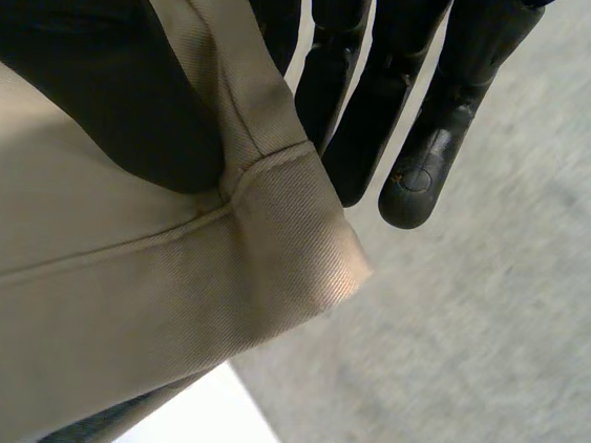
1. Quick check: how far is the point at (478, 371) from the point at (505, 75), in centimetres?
42.6 cm.
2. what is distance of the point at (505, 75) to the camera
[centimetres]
60.0 cm.
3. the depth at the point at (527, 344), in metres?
0.580 m.
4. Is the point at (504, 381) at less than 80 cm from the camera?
Yep.
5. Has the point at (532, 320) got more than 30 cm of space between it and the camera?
Yep.
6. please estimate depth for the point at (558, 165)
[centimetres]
57.6 cm.
